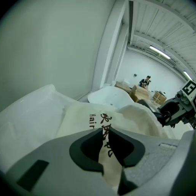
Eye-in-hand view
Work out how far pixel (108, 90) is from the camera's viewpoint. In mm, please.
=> 1444 mm.
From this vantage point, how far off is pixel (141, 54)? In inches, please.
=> 96.0 in.
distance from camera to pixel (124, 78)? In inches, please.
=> 135.6 in.
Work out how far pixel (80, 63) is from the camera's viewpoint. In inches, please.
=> 23.9 in.
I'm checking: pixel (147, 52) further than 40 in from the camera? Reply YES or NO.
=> YES.
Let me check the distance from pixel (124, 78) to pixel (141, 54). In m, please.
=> 1.892 m.
